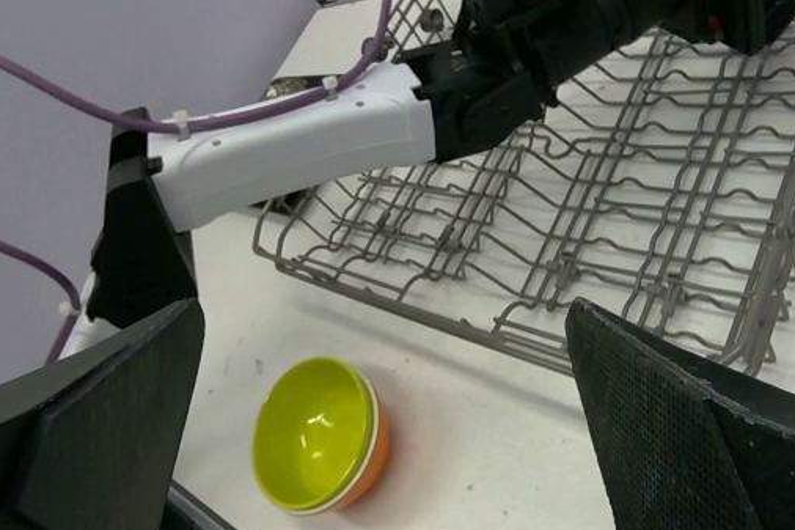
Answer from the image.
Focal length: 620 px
If a printed copy of the photo were rotated by 180 degrees once, where would the dish rack seen at x=662, y=197 be, left or right? Answer in JSON.
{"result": "left"}
Would cropping away the right half of the photo leave the part of the dish rack seen at x=662, y=197 in it? Answer in JSON.
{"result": "no"}
